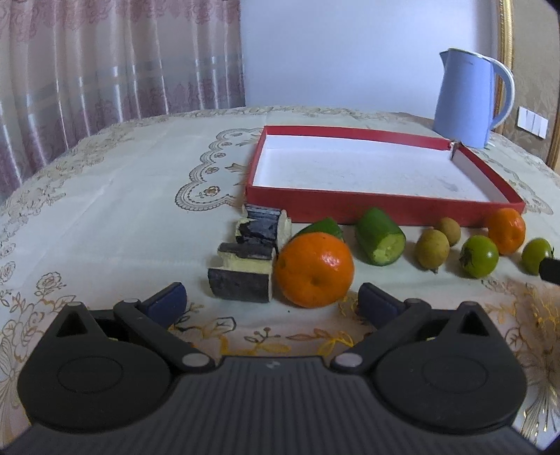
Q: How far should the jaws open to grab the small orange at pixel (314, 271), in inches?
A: 1.7 inches
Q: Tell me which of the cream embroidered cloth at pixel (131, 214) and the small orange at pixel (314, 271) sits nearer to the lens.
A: The small orange
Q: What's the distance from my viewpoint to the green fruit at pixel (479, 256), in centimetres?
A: 14.8 centimetres
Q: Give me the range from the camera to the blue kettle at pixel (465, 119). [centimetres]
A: 43.5 centimetres
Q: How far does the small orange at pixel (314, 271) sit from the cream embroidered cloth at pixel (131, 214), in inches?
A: 7.8 inches
